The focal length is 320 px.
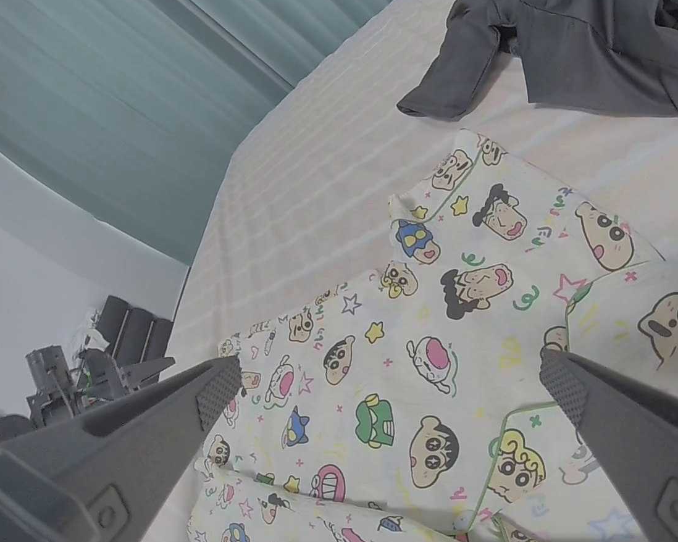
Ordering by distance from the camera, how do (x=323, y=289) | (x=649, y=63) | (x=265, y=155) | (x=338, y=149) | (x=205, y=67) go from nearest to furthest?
(x=649, y=63) < (x=323, y=289) < (x=338, y=149) < (x=265, y=155) < (x=205, y=67)

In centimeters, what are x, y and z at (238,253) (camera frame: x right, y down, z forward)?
(-22.5, -3.4, 71.4)

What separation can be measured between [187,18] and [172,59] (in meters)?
0.219

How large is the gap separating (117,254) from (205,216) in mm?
709

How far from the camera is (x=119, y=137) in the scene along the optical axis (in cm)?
151.6

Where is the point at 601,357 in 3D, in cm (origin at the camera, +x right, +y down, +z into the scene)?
(15.2, 6.0, 15.4)

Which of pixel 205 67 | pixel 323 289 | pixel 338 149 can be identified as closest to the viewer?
pixel 323 289

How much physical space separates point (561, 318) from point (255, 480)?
1.166 ft

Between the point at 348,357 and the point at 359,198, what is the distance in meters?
0.222

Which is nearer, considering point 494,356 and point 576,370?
point 576,370

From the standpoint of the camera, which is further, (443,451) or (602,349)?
(443,451)

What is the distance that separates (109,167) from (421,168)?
2.022m

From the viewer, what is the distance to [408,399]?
0.260 metres

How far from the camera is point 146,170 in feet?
5.607

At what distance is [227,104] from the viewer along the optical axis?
1407mm

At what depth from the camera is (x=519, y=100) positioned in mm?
282

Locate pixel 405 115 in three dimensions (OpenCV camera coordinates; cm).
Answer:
(10.1, -23.8, 44.4)

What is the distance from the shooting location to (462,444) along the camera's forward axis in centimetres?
21.2

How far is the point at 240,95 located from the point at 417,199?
4.562 feet

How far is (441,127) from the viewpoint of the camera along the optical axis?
14.51 inches

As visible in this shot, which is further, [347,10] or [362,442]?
[347,10]

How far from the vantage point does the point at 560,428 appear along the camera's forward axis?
0.165m

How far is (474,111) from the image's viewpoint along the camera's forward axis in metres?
0.333
